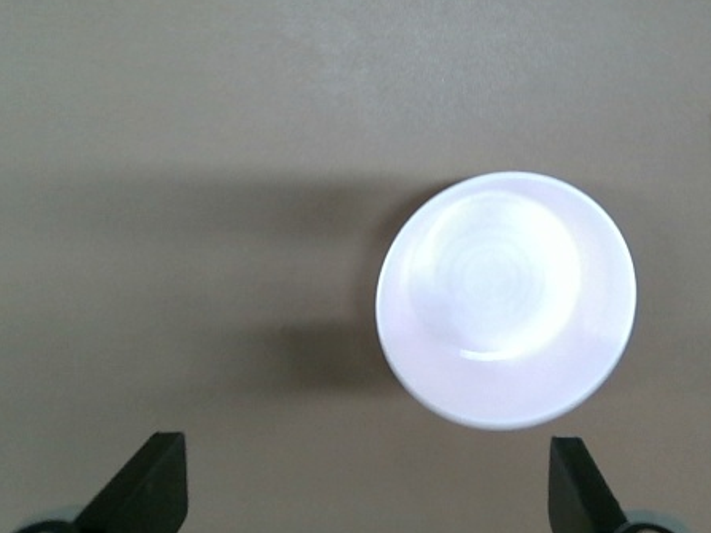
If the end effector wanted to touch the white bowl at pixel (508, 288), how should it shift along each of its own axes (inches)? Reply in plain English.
2 inches to the right, 0 inches up and 6 inches forward from the fingertips.
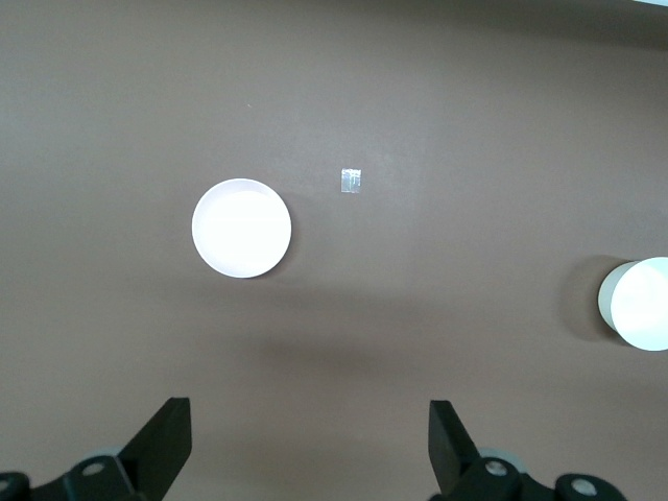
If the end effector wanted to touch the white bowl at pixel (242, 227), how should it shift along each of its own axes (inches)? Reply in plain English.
4 inches to the left, 3 inches up and 14 inches forward from the fingertips.
